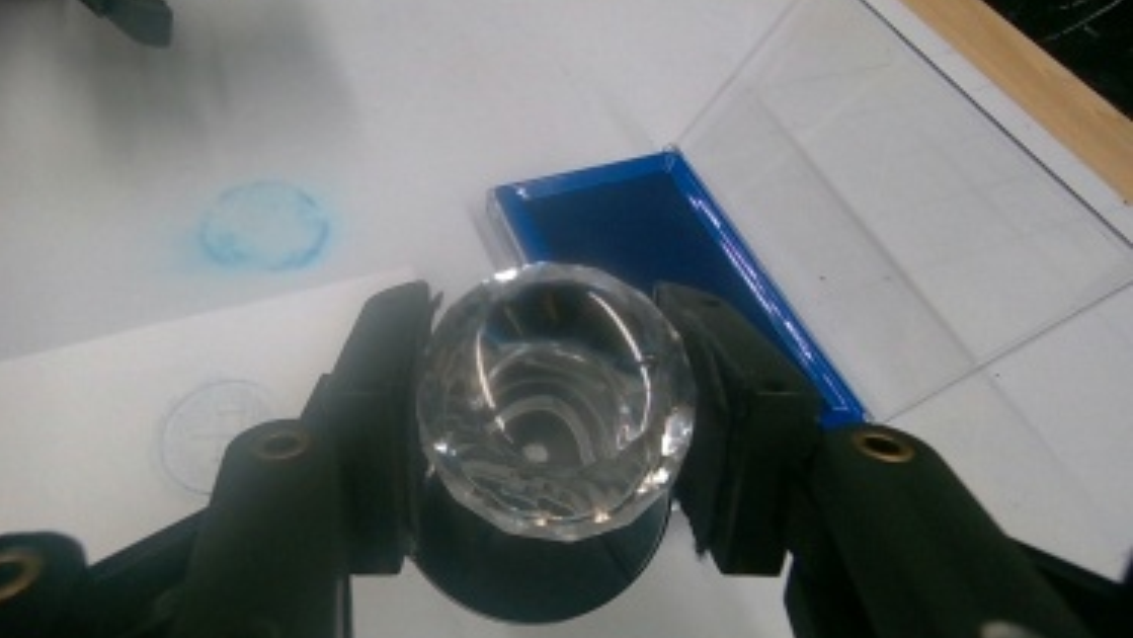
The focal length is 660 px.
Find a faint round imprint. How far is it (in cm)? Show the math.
Position in the image: (223, 408)
Edge pixels: (171, 472), (249, 382)
Apparent size = √((249 − 171)² + (472 − 382)²) = 119 px
Real size ≈ 3.6 cm
Depth = focal length × real size ÷ apparent size = 660 × 3.6 ÷ 119 = 20.0 cm
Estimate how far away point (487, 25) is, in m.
0.339
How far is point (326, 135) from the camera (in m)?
0.286
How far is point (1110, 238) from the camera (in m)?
0.171
